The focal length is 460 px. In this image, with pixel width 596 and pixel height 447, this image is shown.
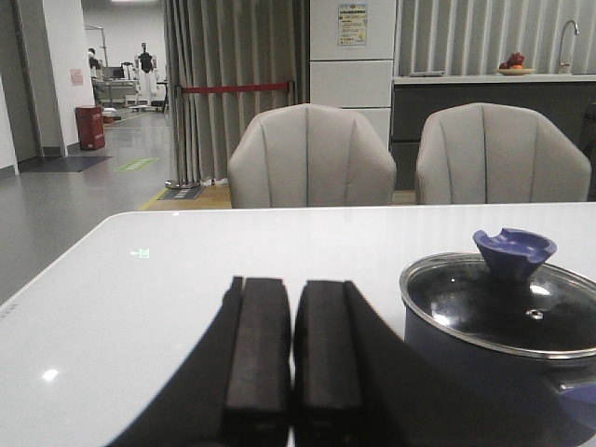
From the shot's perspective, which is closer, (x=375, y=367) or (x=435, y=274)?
(x=375, y=367)

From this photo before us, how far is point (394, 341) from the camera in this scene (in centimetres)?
8.7

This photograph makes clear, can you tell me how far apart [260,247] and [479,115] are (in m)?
0.960

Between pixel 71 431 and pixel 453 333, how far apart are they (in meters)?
0.304

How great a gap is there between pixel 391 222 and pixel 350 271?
226 mm

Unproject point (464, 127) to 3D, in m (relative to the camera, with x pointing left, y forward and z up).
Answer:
(-0.494, 1.371, 0.226)

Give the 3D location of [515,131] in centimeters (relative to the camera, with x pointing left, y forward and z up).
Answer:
(-63.9, 135.8, 20.9)

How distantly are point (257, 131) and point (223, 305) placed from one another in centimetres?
128.0

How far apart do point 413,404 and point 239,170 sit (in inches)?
48.74

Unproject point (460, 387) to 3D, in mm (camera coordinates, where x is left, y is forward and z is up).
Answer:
(-26, 75, -30)

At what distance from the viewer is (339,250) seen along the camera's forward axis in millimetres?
708

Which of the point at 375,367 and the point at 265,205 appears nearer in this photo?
the point at 375,367

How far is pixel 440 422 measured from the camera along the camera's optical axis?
2.55 inches

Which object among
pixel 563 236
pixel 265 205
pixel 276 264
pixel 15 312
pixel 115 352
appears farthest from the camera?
pixel 265 205

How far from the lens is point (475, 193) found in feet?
4.525

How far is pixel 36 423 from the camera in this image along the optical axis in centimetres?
37.1

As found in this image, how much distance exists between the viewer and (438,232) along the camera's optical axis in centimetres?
78.1

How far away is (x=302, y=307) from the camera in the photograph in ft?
0.339

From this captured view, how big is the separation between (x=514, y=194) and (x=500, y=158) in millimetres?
112

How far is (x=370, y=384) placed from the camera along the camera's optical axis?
0.077m

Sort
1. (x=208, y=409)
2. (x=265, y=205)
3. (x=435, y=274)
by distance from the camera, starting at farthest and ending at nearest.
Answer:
(x=265, y=205)
(x=435, y=274)
(x=208, y=409)

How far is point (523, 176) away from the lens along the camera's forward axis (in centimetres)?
134.9

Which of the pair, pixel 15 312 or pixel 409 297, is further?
pixel 15 312
